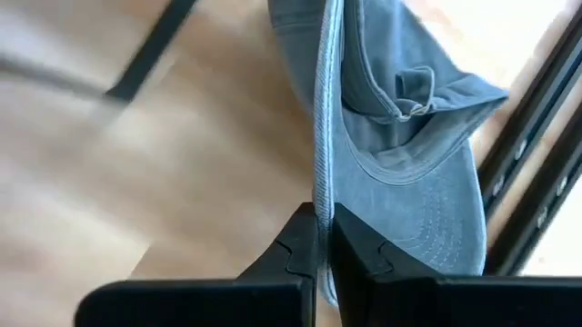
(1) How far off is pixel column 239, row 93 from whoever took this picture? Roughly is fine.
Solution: about 8 in
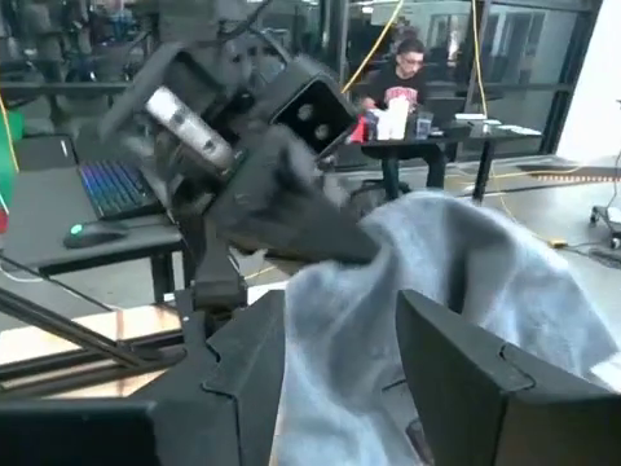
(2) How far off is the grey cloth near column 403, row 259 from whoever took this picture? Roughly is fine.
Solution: about 7 in
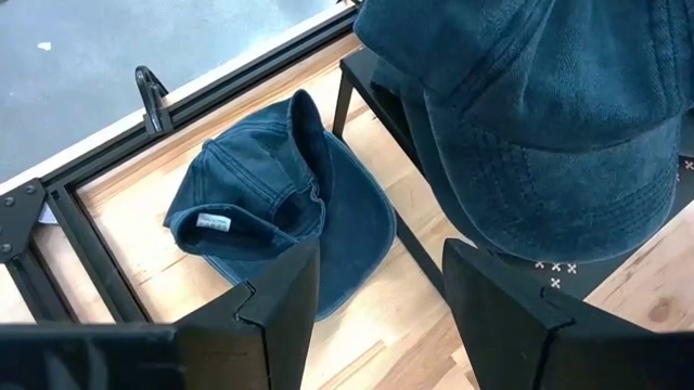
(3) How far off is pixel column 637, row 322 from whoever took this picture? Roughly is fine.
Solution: about 15 in
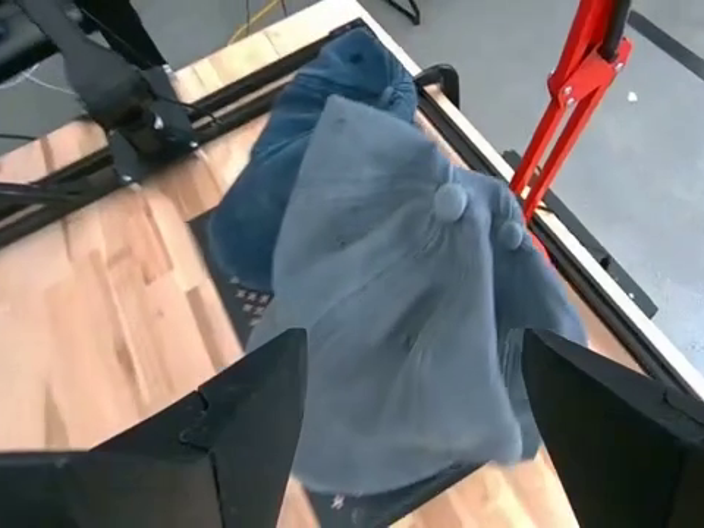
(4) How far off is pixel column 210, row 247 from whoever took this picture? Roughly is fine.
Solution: about 18 in
